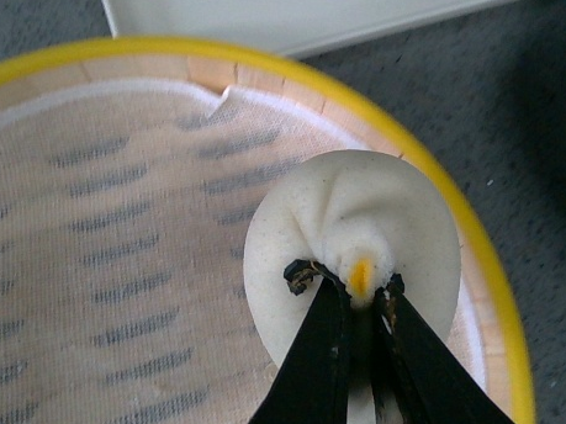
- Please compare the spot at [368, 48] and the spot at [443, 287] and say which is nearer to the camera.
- The spot at [443, 287]
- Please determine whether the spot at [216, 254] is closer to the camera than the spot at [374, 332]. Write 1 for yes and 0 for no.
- 0
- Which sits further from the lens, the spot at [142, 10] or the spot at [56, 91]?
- The spot at [142, 10]
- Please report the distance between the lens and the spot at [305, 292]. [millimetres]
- 99mm
